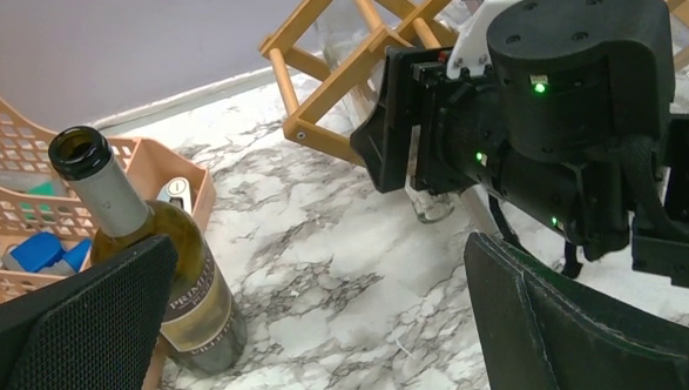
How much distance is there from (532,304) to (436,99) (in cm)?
22.4

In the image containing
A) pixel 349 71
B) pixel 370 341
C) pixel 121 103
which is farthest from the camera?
pixel 121 103

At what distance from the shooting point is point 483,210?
1.532ft

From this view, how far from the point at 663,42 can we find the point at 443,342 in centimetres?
35.3

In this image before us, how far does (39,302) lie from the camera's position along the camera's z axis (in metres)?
0.092

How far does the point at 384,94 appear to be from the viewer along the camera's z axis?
336 mm

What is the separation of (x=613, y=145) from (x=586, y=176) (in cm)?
2.1

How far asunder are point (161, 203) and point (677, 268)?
29.2 cm

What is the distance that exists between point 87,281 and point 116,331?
0.015 m

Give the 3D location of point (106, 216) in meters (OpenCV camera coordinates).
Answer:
(-0.134, 0.012, 0.285)

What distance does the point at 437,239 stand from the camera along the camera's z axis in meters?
0.550

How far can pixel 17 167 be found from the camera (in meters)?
0.593

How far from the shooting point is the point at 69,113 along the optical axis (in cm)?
65.2

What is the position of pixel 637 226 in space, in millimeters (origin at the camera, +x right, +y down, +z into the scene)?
(131, 14, 226)

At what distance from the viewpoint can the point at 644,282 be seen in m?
0.515

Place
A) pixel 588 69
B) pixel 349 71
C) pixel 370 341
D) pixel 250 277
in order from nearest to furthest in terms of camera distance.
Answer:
1. pixel 588 69
2. pixel 349 71
3. pixel 370 341
4. pixel 250 277

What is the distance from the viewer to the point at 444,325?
0.495 metres

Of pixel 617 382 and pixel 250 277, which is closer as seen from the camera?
pixel 617 382

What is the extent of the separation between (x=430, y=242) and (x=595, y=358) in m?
0.474

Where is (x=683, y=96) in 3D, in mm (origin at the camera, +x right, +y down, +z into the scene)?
(448, -130, 663)

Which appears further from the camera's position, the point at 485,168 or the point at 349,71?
the point at 349,71

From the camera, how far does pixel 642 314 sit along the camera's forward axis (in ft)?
0.294

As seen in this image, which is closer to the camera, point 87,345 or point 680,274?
point 87,345
